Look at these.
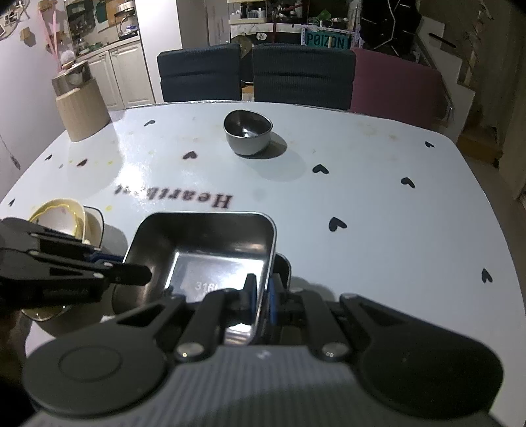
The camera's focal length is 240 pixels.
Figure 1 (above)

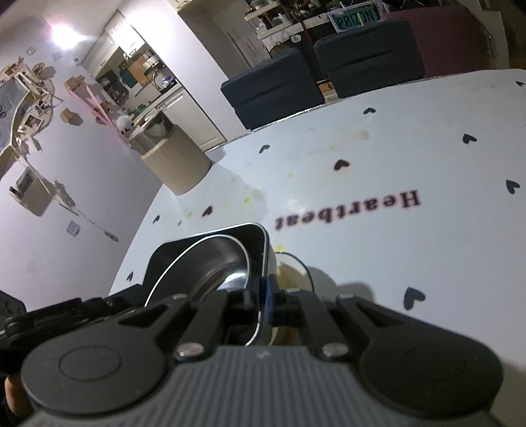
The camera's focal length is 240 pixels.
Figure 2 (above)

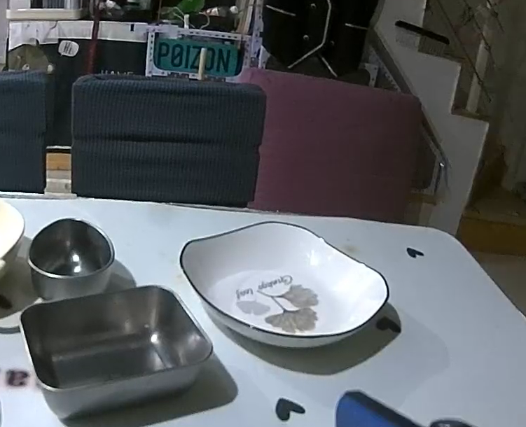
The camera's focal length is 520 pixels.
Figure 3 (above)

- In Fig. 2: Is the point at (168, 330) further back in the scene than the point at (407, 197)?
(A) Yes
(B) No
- B
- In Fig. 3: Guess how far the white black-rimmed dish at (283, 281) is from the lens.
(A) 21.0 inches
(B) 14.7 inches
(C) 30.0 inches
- A
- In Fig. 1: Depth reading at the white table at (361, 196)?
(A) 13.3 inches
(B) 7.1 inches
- A
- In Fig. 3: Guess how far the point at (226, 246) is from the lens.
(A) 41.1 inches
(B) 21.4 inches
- B
